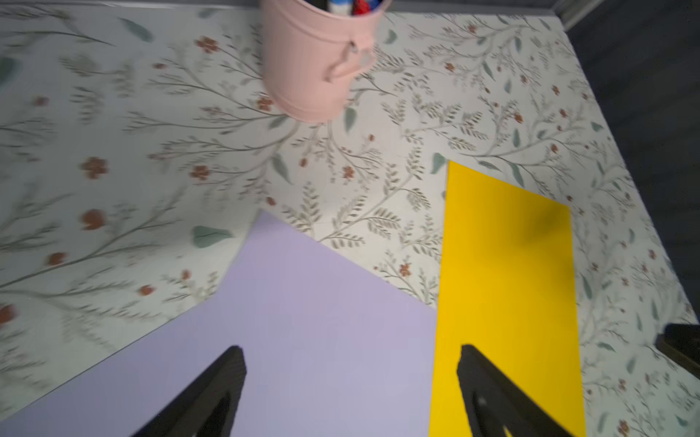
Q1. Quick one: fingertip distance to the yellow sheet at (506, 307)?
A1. 0.269 m.

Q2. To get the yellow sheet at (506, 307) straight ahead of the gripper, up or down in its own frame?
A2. Down.

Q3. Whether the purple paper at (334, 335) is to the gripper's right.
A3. No.

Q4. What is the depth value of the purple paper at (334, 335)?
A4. 0.223 m.

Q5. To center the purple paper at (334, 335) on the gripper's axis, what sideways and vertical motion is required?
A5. 0.013 m to the left, 0.103 m down.

